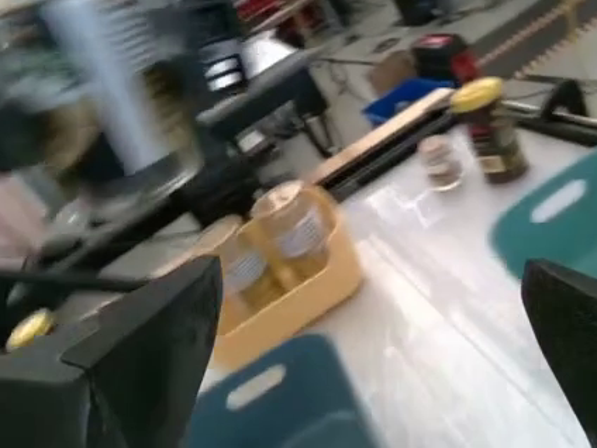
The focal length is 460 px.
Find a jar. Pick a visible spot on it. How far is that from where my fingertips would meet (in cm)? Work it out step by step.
Where the fingertips would meet: at (377, 275), depth: about 10.9 cm
Jar: at (487, 123), depth: about 46.9 cm
Forward = object depth - fingertip depth = 46.9 - 10.9 = 36.0 cm
Right of the fingertips: about 14.8 cm
Down from the fingertips: about -9.5 cm
Total distance = sqrt(forward^2 + right^2 + down^2) = sqrt(36.0^2 + 14.8^2 + (-9.5)^2) = 40.1 cm
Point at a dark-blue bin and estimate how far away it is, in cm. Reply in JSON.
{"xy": [306, 414], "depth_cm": 35.4}
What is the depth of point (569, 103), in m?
0.546
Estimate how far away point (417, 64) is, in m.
2.924
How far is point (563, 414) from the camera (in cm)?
28.4
